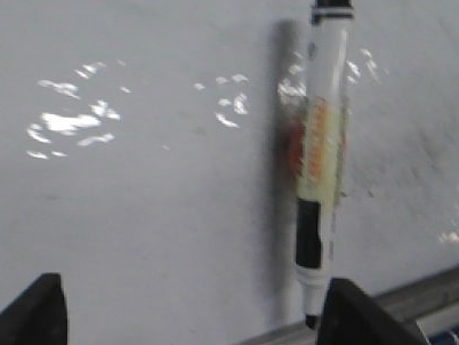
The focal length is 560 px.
Input: Work out how far left or right the marker at pixel 325,118 is from the claw. Answer in a sentence.
Output: It comes to 51 mm to the right.
Input: up or down, gripper frame, gripper line to the marker at pixel 325,118, how far
Tell me briefly.
Output: Target offset 9 mm up.
Input: Along the line the hand is pointing, how far ahead of the fingertips does the marker at pixel 325,118 lie? Tell me briefly.
Output: About 112 mm, forward only.
